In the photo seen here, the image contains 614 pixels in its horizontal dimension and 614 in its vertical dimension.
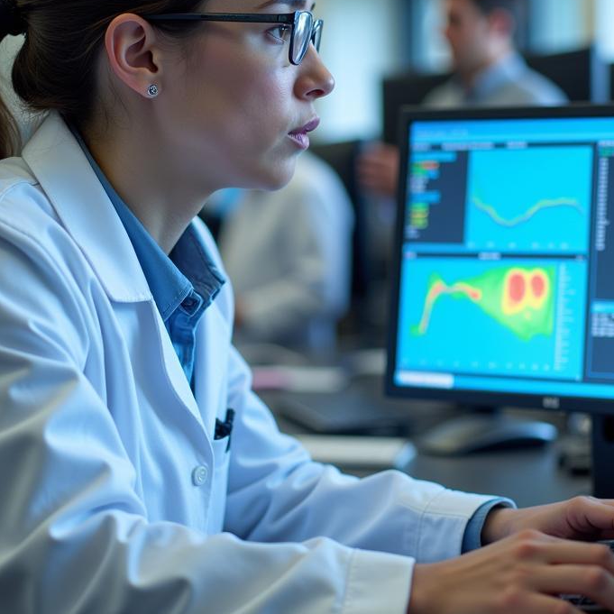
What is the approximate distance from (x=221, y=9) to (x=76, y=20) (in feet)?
0.47

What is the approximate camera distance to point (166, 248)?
1.20m

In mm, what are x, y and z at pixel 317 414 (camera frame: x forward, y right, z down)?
(1896, 18, 177)

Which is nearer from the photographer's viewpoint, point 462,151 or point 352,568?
point 352,568

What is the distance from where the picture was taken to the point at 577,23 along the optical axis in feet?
21.3

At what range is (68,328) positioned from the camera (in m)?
0.92

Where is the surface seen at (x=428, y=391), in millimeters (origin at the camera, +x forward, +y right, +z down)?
(1337, 143, 99)

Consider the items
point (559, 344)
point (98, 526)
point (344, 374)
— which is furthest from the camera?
point (344, 374)

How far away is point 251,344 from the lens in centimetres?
321

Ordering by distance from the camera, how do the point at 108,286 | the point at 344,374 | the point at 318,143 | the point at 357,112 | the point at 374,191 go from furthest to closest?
1. the point at 357,112
2. the point at 318,143
3. the point at 374,191
4. the point at 344,374
5. the point at 108,286

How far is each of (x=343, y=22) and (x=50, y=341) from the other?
881 cm

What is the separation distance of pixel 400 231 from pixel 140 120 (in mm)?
389

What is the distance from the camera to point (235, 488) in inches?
48.3

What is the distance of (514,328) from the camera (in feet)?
4.20

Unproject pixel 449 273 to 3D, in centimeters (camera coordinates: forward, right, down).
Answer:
(134, 17, -4)

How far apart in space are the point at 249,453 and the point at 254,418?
0.04 meters

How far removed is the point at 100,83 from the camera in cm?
113

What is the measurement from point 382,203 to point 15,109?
289 cm

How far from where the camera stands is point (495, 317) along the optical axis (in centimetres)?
130

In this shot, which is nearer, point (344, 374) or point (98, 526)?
point (98, 526)

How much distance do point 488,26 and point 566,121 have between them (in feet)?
9.33

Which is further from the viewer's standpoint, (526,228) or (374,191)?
(374,191)

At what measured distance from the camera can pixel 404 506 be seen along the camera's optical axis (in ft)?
3.57
